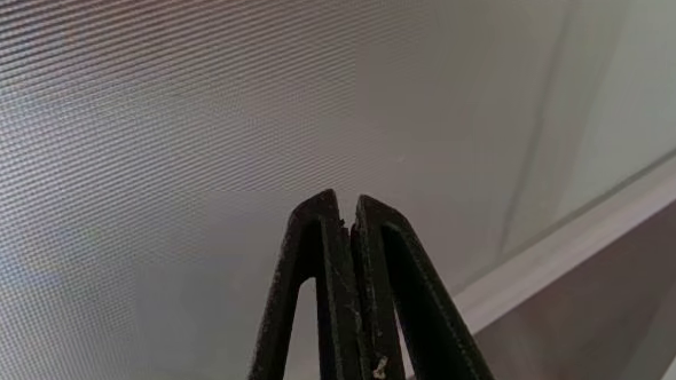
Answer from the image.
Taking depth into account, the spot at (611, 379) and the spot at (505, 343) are 0.13m apart.
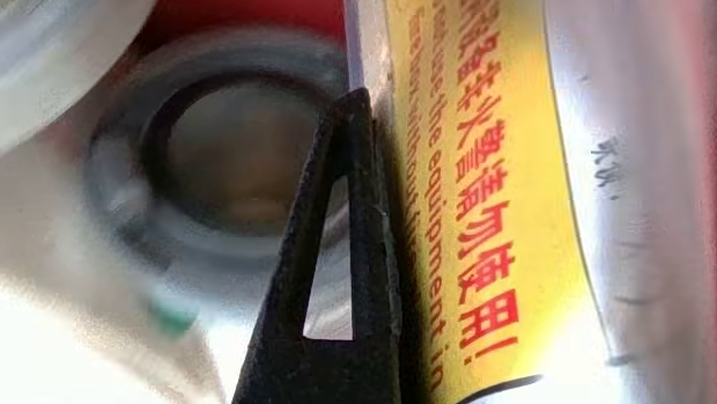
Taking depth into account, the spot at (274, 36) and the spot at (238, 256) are 0.09m apart.
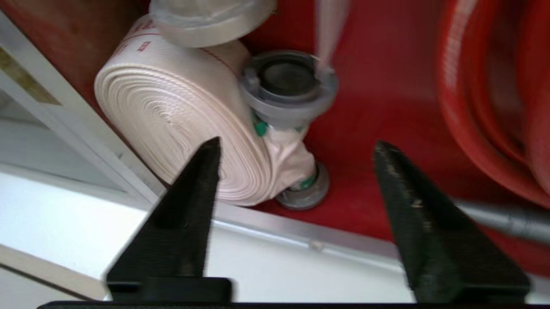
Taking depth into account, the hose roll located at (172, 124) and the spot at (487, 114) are 0.32m apart.
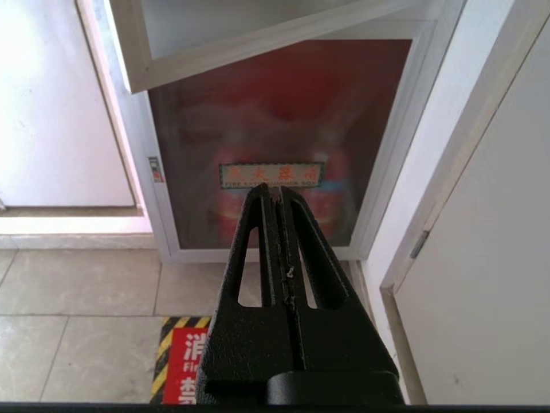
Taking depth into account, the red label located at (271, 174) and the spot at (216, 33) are 0.57m apart.
